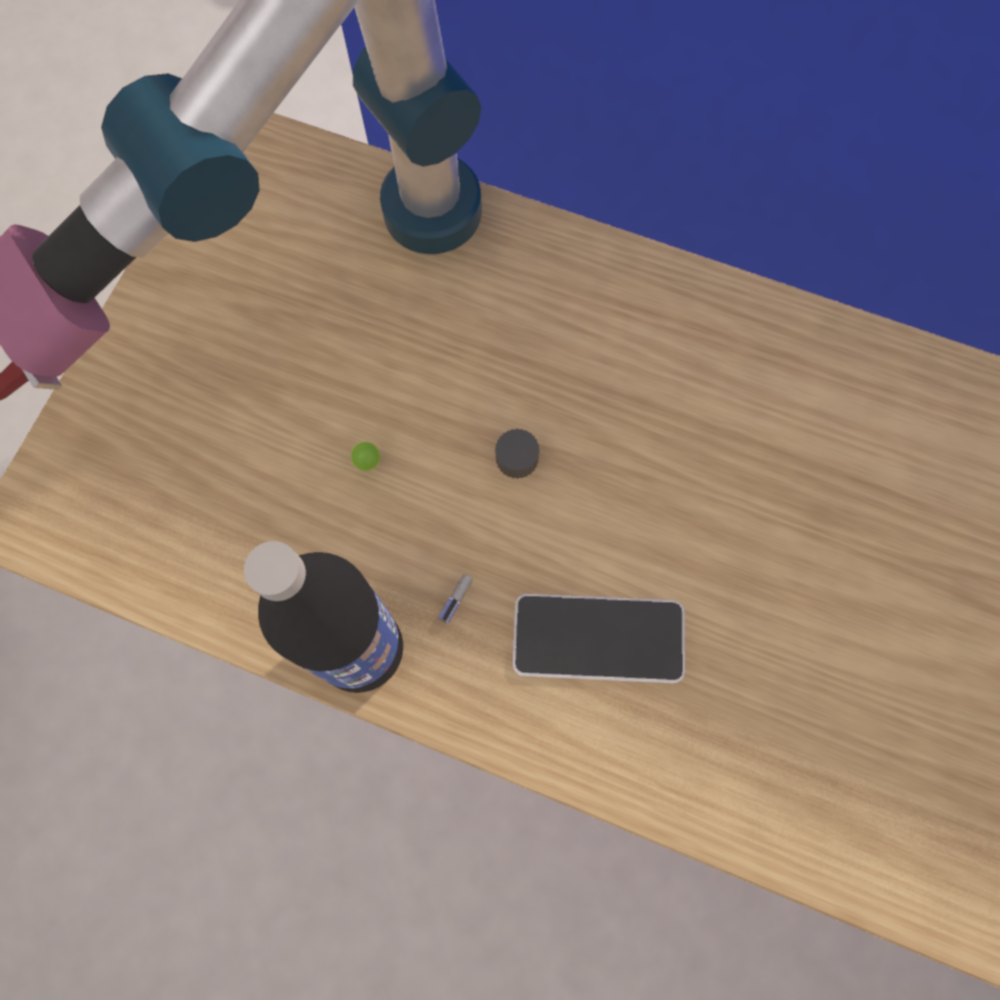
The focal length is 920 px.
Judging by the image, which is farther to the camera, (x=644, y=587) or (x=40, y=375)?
(x=644, y=587)

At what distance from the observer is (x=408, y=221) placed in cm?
87.5

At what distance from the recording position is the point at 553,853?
1.621 meters

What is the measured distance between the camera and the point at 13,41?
2173 mm

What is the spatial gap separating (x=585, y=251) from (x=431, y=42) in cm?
27.5

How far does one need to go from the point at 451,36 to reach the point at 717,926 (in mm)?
1443

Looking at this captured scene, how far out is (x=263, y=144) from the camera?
94.5 centimetres

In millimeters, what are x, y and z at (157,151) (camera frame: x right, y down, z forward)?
(-222, -226, 597)

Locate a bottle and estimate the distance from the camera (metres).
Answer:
[324, 617], 0.569 metres

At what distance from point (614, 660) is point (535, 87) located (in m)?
0.741

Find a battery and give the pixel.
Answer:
(455, 598)

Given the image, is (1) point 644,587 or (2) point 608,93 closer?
(1) point 644,587

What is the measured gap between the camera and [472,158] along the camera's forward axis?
131.7 centimetres

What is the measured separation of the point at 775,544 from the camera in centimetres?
81.2

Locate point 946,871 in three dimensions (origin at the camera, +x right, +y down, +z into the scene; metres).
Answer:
(0.354, 0.295, 0.730)

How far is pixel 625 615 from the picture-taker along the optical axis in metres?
0.786

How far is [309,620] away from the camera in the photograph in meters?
0.563

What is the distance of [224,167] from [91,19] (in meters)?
1.995

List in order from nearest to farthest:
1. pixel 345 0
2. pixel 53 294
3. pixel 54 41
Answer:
pixel 345 0, pixel 53 294, pixel 54 41
